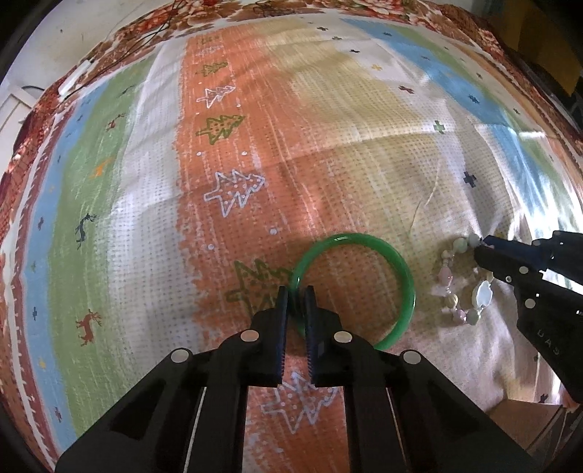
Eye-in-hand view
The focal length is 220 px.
Question: From the camera's point of view, which is nearer: the spot at column 193, row 344 or the spot at column 267, row 189? Return JSON.
Answer: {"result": "spot at column 193, row 344"}

Question: Give an estimate of the distance between the spot at column 113, row 209 and the spot at column 193, row 344. Measure in inches. Return JSON.
Answer: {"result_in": 5.0}

Question: More than 5in between the camera and the spot at column 204, row 66? Return JSON.
Answer: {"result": true}

Question: Under 3in from the camera, the spot at column 113, row 209? Return JSON.
Answer: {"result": false}

